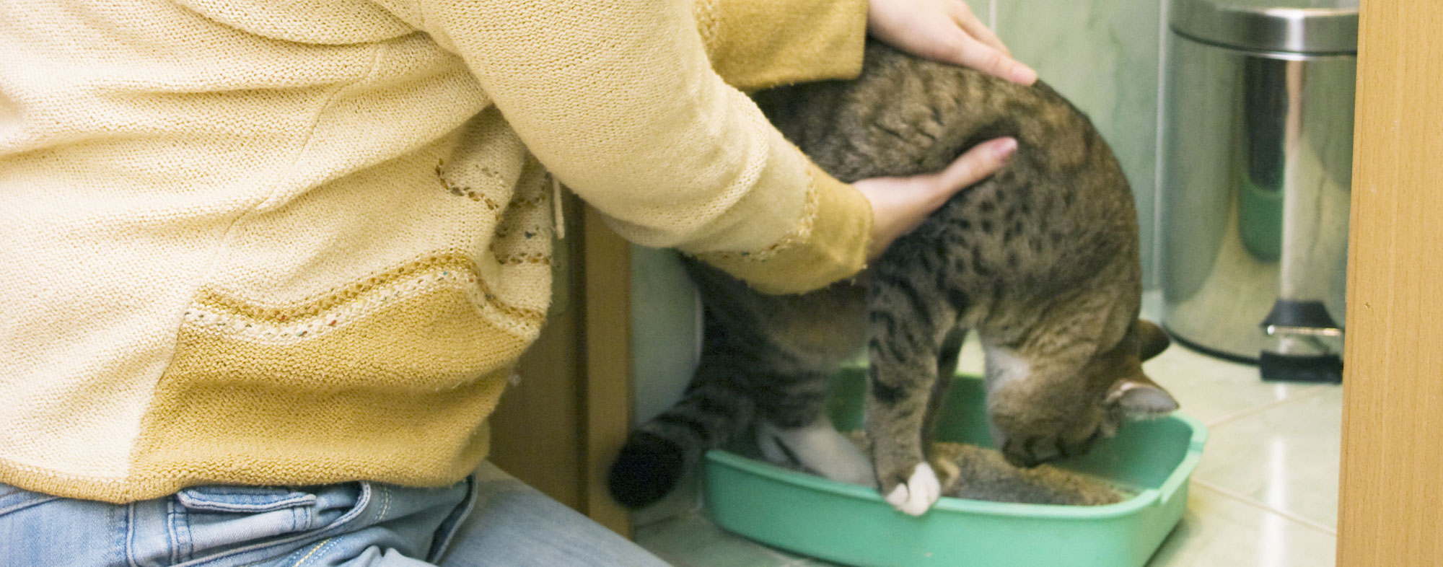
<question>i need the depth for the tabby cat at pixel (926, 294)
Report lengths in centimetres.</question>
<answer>Somewhere near 125.8 centimetres.</answer>
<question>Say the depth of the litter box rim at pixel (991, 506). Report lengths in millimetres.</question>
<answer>1248 millimetres, roughly.</answer>
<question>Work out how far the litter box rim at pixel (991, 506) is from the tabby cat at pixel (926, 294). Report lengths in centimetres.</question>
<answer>My estimate is 15.5 centimetres.</answer>
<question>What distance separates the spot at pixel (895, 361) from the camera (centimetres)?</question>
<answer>Its depth is about 128.3 centimetres.</answer>
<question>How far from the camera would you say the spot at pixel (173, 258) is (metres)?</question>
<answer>Approximately 0.854 metres.</answer>
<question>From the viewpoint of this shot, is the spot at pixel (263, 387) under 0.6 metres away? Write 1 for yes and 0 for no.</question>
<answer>0</answer>
